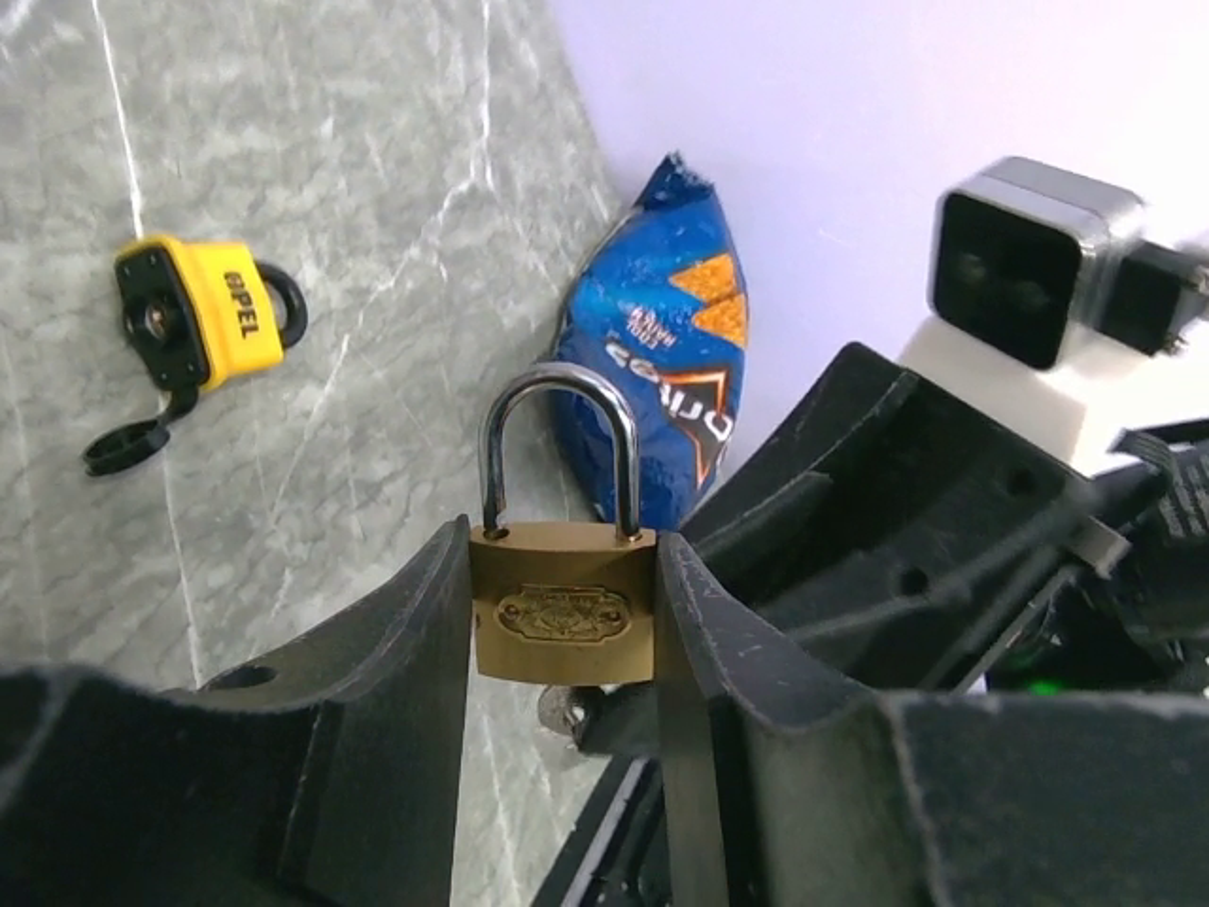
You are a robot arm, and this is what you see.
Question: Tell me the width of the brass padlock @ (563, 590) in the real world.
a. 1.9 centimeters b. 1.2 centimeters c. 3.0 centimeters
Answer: c

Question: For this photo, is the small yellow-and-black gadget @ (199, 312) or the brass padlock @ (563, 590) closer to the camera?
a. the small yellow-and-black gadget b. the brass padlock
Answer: b

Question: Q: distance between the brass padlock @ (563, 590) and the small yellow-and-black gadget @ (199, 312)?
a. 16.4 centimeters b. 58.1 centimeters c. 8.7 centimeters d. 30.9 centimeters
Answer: a

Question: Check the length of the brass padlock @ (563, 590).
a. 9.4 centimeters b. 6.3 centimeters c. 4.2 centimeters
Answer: b

